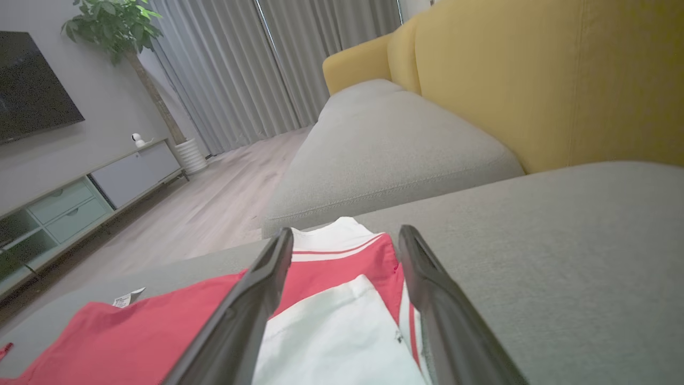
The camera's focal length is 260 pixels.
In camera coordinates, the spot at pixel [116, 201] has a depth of 79.3 inches.
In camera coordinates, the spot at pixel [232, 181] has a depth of 90.0 inches.
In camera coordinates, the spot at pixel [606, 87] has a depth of 13.9 inches.
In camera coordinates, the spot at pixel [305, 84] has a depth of 131.8 inches.
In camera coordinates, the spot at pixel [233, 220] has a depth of 59.6 inches.
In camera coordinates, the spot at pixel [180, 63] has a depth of 129.0 inches.
